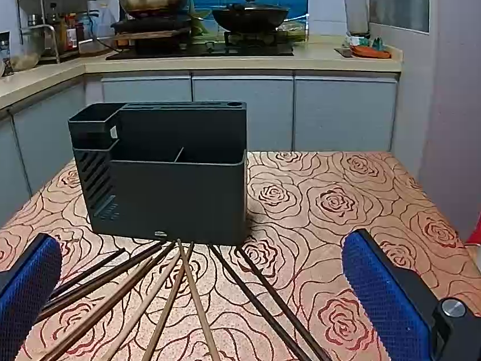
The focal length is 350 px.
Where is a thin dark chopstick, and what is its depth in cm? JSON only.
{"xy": [297, 352], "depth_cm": 25.7}
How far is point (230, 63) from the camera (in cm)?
119.6
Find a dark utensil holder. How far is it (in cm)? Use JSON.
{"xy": [162, 170], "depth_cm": 39.2}
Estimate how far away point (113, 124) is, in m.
0.413
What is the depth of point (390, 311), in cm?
7.4
